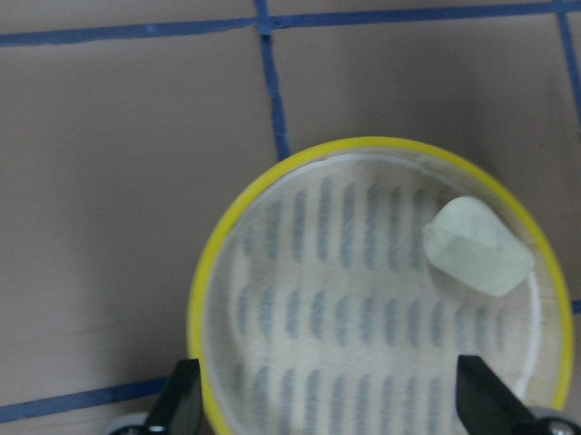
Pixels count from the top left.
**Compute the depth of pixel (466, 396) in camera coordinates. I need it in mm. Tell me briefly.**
Relative to the camera, pixel (466, 396) sits at a depth of 139 mm.

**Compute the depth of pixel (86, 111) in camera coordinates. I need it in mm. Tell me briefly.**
Relative to the camera, pixel (86, 111) sits at a depth of 291 mm.

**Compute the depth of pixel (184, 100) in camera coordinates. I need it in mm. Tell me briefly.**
Relative to the camera, pixel (184, 100) sits at a depth of 295 mm.

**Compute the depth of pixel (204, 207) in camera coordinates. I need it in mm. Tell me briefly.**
Relative to the camera, pixel (204, 207) sits at a depth of 293 mm.

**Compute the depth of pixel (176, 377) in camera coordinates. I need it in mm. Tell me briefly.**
Relative to the camera, pixel (176, 377) sits at a depth of 133 mm.

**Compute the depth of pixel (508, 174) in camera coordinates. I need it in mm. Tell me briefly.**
Relative to the camera, pixel (508, 174) sits at a depth of 310 mm.

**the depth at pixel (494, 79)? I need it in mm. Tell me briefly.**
The range from the camera to pixel (494, 79) is 313 mm.

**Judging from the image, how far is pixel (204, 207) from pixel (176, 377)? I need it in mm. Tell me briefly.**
The Euclidean distance from pixel (204, 207) to pixel (176, 377) measures 173 mm.

